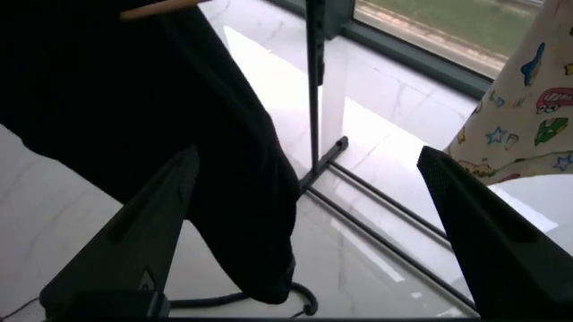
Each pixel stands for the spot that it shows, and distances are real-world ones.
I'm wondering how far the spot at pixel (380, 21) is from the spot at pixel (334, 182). I get 88.7 centimetres.
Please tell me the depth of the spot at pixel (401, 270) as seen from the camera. Somewhere near 90.0 centimetres.
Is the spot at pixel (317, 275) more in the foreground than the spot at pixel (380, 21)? yep
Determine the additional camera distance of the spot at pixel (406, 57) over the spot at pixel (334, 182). 26.3 centimetres.
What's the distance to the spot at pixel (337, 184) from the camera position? Around 108.4 centimetres.
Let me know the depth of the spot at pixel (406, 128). It's about 119.4 centimetres away.
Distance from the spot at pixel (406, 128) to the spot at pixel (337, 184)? Around 39.6 centimetres.
